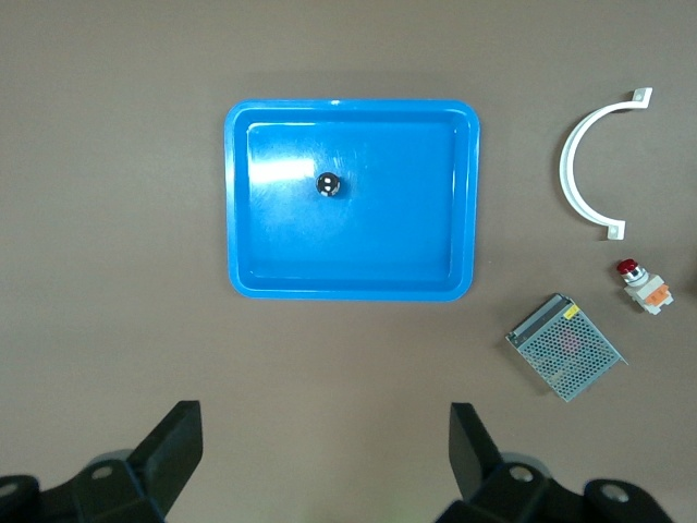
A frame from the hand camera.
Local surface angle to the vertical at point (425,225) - 90 deg
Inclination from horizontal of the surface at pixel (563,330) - 3 deg
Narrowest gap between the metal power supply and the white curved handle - 3.9 inches
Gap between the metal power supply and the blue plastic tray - 3.7 inches
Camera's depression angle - 81 deg
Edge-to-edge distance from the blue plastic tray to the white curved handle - 4.5 inches
